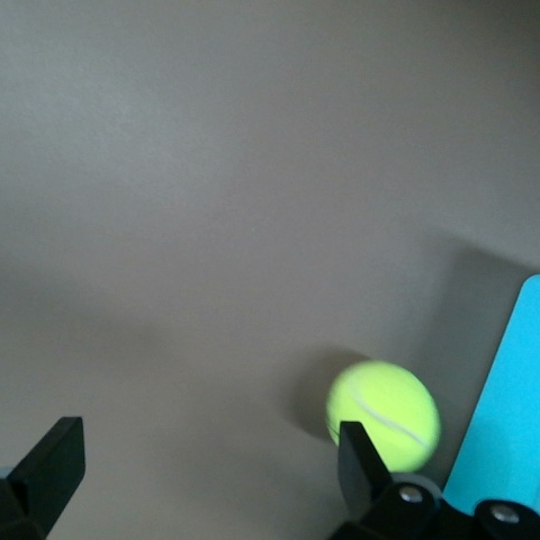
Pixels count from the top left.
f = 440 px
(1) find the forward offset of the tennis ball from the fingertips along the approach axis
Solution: Approx. 9.8 cm
